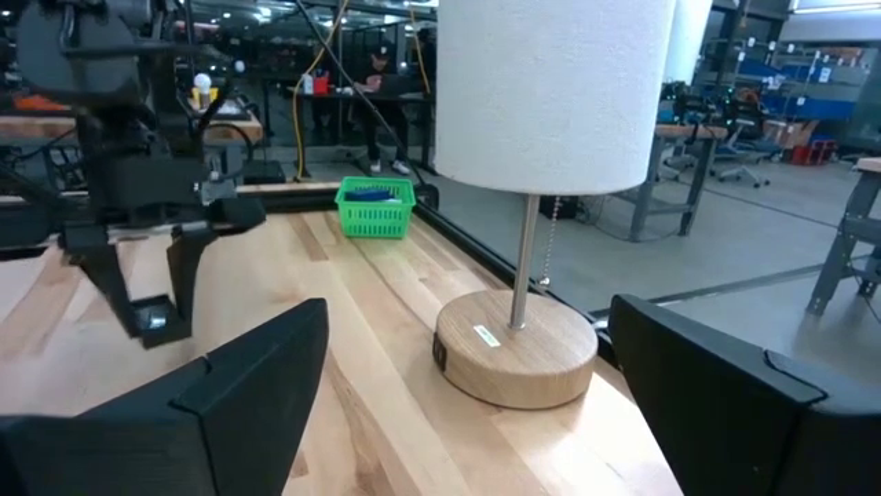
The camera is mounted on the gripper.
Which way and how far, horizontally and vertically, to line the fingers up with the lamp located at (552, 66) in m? You point straight at the lamp located at (552, 66) after moving 0.055m right and 0.063m up.
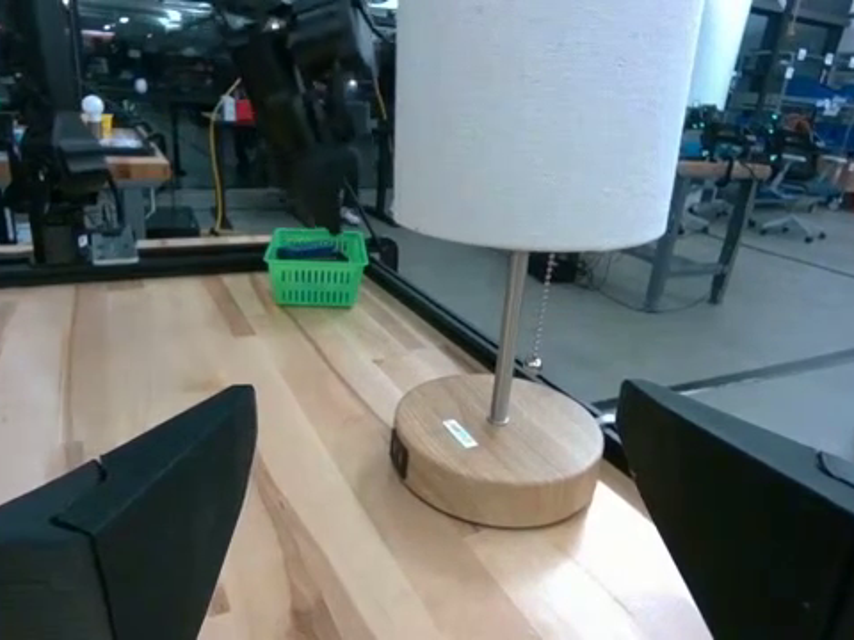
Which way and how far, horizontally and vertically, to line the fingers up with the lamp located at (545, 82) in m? You point straight at the lamp located at (545, 82) after moving 0.054m right and 0.064m up.
